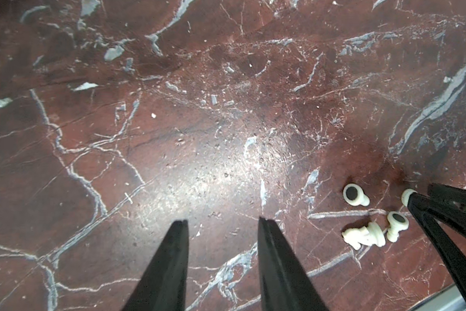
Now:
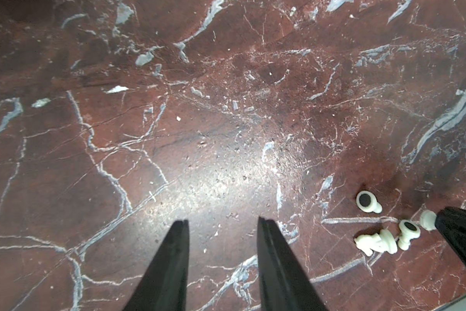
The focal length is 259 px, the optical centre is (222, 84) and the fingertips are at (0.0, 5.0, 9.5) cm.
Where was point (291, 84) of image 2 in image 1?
[272, 76]
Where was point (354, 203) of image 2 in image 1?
[341, 197]
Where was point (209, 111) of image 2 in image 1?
[186, 107]
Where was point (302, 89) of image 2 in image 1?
[284, 80]
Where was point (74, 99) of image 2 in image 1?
[38, 98]
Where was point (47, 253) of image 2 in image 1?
[17, 262]
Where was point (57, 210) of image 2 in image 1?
[26, 217]
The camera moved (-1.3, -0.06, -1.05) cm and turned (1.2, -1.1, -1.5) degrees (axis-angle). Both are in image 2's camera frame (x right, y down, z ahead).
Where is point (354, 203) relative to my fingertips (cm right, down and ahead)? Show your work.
In image 1: (341, 197)
Lens distortion: small
Corrected for the turn = (341, 197) rotated by (-1.2, 1.1, 1.5) degrees = (345, 208)
Disparity in x = 345 - 354 = -9 px, too small to triangulate
Estimated depth: about 23.2 cm
Right of the camera: about 11.8 cm
Down from the camera: about 10.0 cm
Offset = (right, down, depth) - fingertips = (11.8, 10.0, 23.2) - (0.0, 5.0, 9.5) = (11.8, 5.0, 13.7) cm
Between the fingers? no
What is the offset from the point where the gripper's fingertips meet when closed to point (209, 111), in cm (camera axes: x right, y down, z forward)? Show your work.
In image 1: (186, 107)
Lens distortion: small
Corrected for the turn = (186, 107) rotated by (-1.2, 1.1, 1.5) degrees = (190, 112)
Disparity in x = 190 - 209 = -19 px
Pixels from centre = 190 - 222 = -32 px
Depth = (focal length * move right - pixels from centre * move ahead) / disparity = (259 * (-1.3) - (-32) * (-1.05)) / (-19) = (-336.7 - 33.6) / (-19) = -370.3 / (-19) = 19.5 cm
Right of the camera = (x - centre x) * depth / focal length = (209 - 222) * 19.5 / 259 = -1.0 cm
Down from the camera = (y - centre y) * depth / focal length = (111 - 84) * 19.5 / 259 = 2.0 cm
Offset = (right, down, depth) - fingertips = (-1.0, 2.0, 19.5) - (0.0, 5.0, 9.5) = (-1.0, -3.0, 10.0) cm
Between the fingers? no
